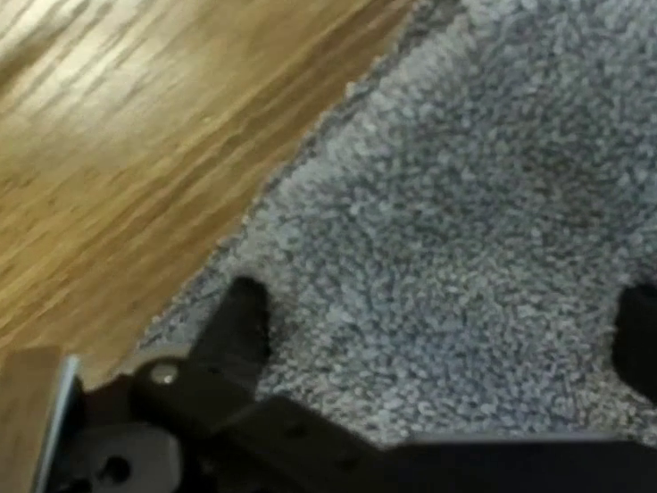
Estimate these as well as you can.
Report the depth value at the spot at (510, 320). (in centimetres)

15.5cm

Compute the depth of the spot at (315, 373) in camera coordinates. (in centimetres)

16.3cm

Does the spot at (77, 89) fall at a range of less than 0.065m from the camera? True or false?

false

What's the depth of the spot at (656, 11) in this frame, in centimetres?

13.4cm

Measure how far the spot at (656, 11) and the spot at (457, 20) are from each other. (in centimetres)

4.1cm

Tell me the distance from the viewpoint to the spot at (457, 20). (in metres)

0.139m

